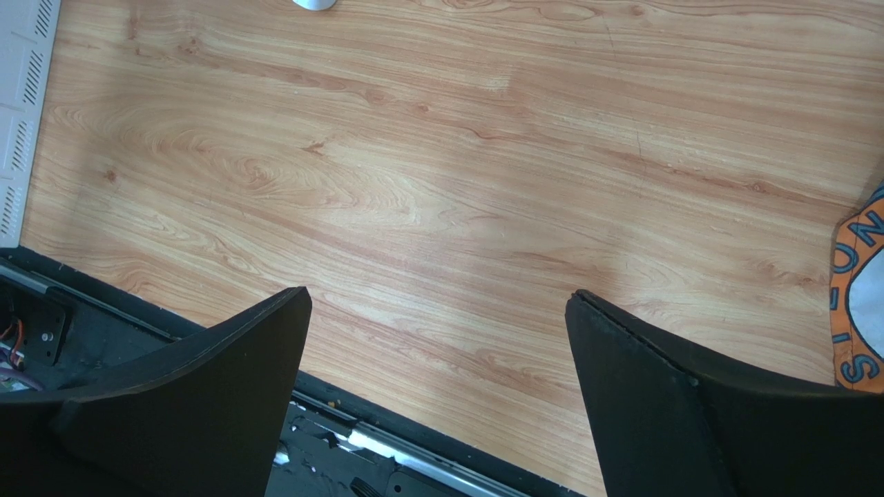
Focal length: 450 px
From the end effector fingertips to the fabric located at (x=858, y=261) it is 308 mm.
